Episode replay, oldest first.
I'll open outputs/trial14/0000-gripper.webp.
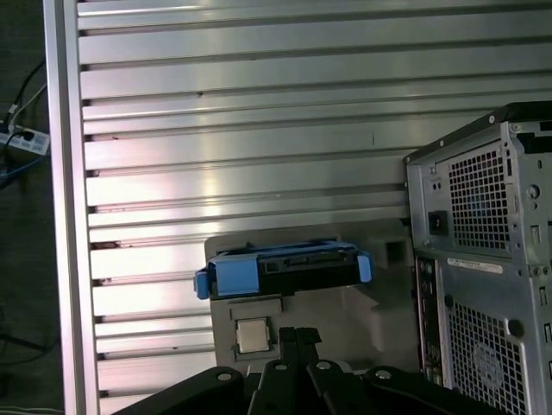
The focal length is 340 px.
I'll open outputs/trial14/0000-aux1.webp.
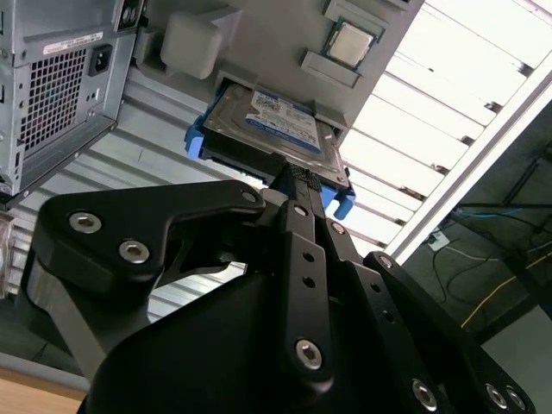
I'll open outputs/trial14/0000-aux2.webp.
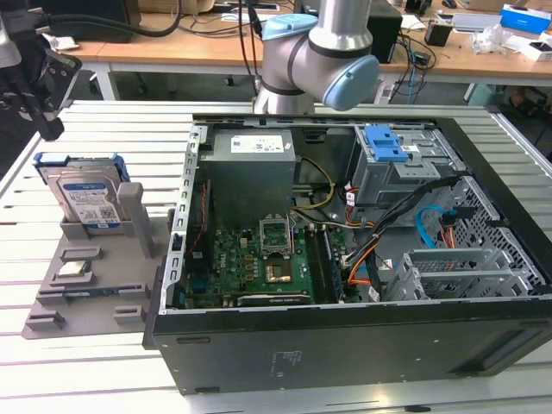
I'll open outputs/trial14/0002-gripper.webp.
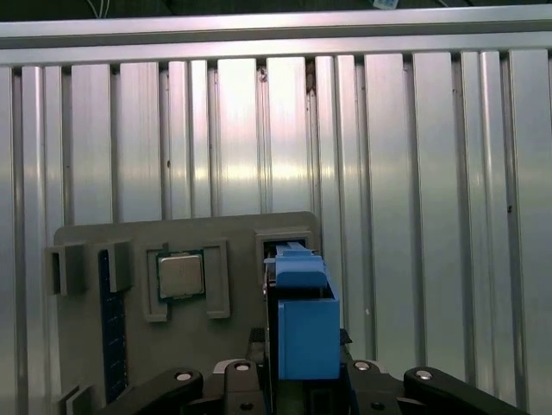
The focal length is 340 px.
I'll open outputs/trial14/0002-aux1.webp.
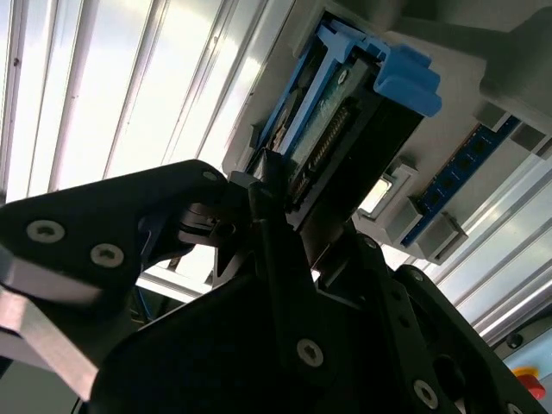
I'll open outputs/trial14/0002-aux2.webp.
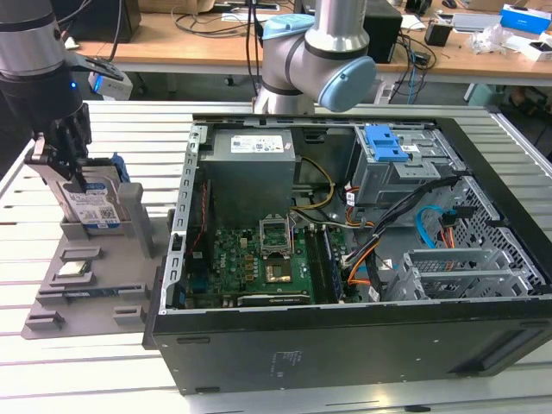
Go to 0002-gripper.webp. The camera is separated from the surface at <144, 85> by 27.8 cm.
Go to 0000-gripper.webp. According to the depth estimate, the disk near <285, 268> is 22.2 cm from the camera.
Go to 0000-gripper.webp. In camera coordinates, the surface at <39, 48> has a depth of 123.2 cm.
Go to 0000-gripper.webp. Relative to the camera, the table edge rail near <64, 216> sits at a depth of 37.3 cm.
